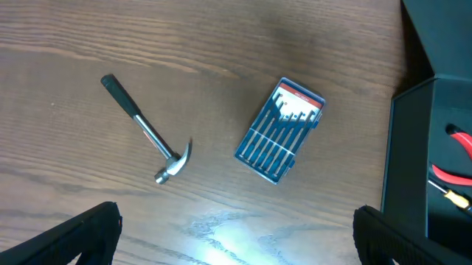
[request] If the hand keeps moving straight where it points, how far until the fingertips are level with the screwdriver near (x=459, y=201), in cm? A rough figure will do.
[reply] Ignoring sideways offset, the screwdriver near (x=459, y=201) is ahead of the fingertips along the gripper's axis by 15 centimeters.
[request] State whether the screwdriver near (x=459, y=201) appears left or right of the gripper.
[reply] To reach the screwdriver near (x=459, y=201), the hand has to go right.
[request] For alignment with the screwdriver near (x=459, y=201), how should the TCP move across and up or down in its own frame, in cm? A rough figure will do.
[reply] In the gripper's frame, pointing the fingers straight at the screwdriver near (x=459, y=201) calls for a shift of 27 centimeters to the right and 13 centimeters down.
